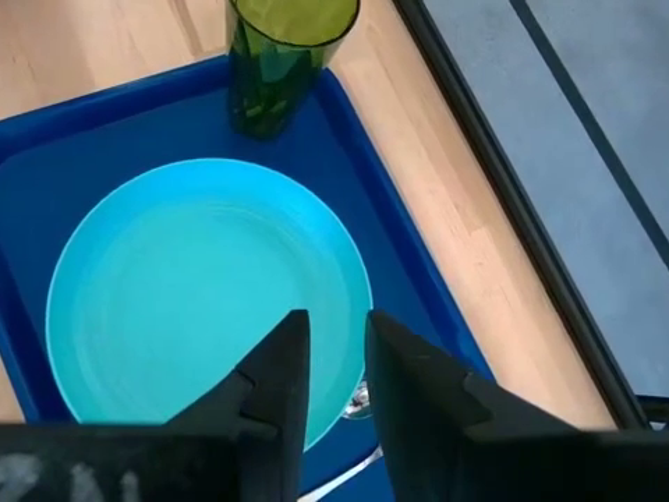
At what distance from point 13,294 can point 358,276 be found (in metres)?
0.282

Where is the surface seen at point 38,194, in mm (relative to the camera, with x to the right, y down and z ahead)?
(-252, -48, 360)

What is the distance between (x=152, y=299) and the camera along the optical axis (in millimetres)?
353

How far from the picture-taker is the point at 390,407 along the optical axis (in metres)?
0.090

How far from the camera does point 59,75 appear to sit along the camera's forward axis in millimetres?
389

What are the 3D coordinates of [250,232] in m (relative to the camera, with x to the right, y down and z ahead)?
(-0.075, -0.016, 0.392)

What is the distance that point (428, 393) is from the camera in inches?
2.89

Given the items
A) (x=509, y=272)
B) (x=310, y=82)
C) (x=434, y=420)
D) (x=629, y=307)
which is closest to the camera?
(x=434, y=420)

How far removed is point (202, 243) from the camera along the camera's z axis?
0.377 m

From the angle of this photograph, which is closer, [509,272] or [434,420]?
[434,420]

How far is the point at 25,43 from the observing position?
38.7cm

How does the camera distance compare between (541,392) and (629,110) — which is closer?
(541,392)

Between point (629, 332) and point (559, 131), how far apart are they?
28.25 inches

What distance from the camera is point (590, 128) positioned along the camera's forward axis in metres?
1.707

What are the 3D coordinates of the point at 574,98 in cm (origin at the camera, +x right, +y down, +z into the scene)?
(87.5, -55.9, 172.4)

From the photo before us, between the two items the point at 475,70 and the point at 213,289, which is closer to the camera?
the point at 213,289

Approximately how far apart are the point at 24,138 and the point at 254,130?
196 mm

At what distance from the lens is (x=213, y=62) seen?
0.420 metres

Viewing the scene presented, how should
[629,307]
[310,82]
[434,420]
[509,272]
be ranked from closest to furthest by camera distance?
[434,420], [310,82], [509,272], [629,307]

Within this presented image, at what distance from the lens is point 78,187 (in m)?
0.371

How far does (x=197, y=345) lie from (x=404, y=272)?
0.206 m

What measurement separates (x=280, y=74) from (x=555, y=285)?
1.126 ft

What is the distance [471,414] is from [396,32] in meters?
0.519
